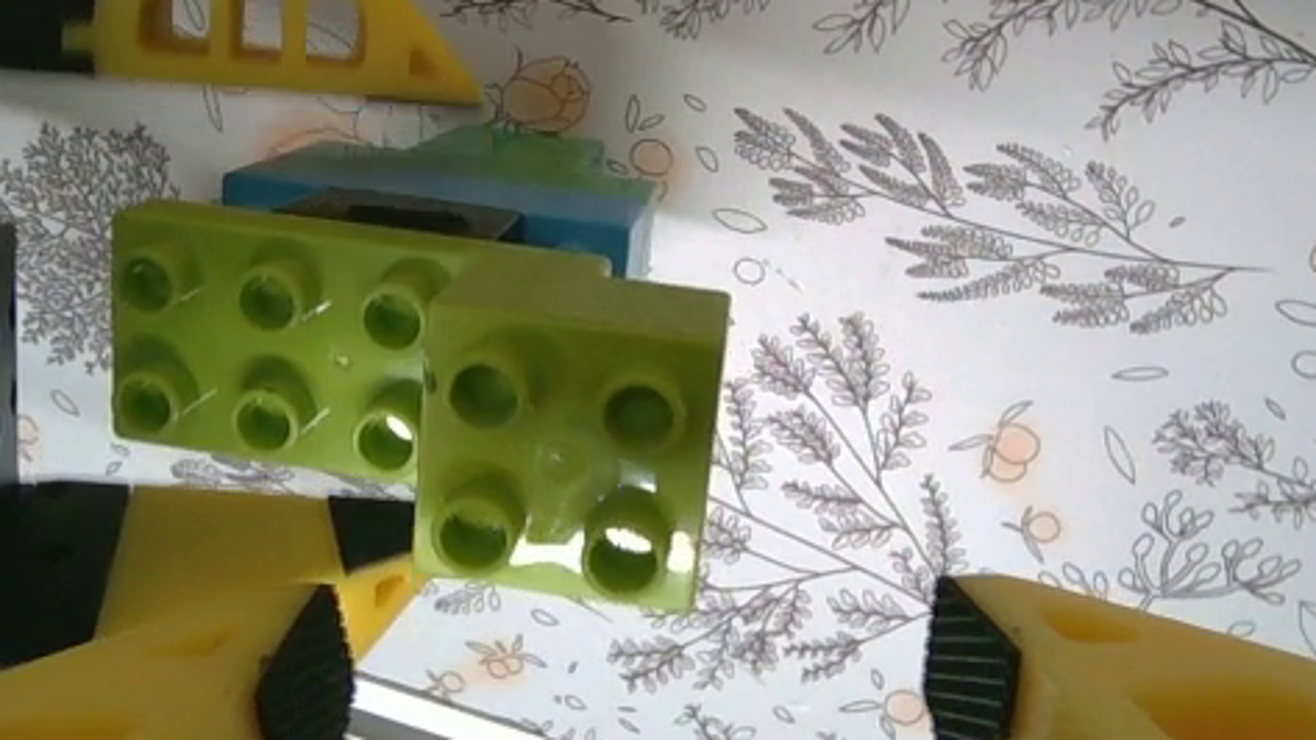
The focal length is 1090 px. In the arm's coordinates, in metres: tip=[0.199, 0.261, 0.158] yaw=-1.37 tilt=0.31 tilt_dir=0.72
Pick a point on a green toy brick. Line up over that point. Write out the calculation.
Green toy brick: at (571, 385)
Going straight down, the gripper lands at: (672, 506)
Offset right in the image ≈ -0.011 m
Offset up in the image ≈ 0.013 m
Image right, in the arm's axes = (cos(yaw), sin(yaw)) = (cos(-1.37), sin(-1.37)) = (0.199, -0.980)
Image up, in the arm's axes = (-sin(yaw), cos(yaw)) = (0.980, 0.199)
Move = offset right * image right + offset up * image up = -0.011 * (0.199, -0.980) + 0.013 * (0.980, 0.199) = (0.011, 0.013) m
Goal = tip + move = (0.199, 0.261) + (0.011, 0.013) = (0.210, 0.274) m
Distance to move = sqrt(0.011^2 + 0.013^2) = 0.017 m
Lined up to begin with (within 0.02 m)? 0.017 < 0.02, so yes
